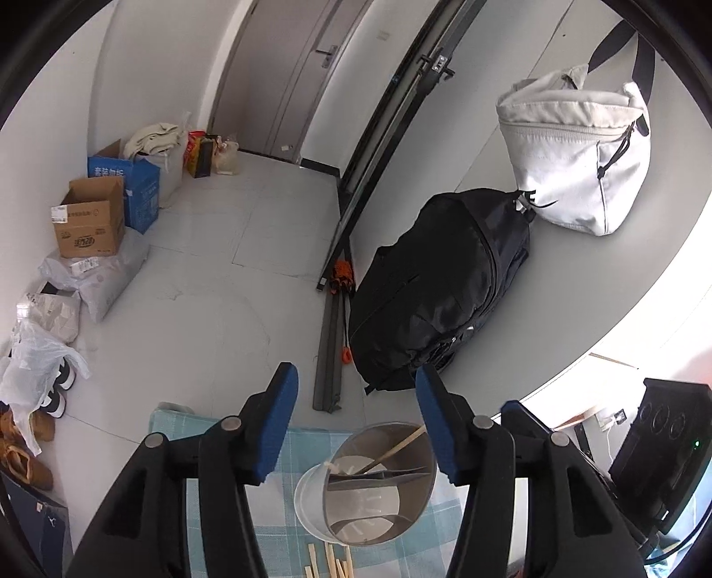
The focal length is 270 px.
- distant one of pixel (507,398), pixel (465,155): pixel (465,155)
- camera distance pixel (167,245) minus pixel (316,432): 0.602 meters
- closer: pixel (164,289) or pixel (443,365): pixel (443,365)
